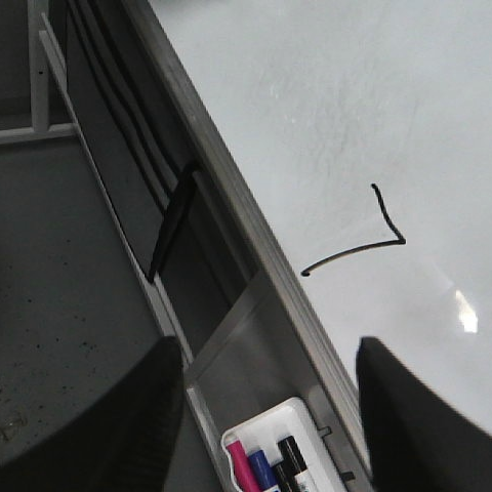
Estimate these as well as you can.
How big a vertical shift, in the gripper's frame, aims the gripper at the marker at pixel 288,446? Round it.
10 in down
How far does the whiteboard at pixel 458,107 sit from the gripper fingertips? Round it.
10 in
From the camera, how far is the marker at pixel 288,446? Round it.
18 in
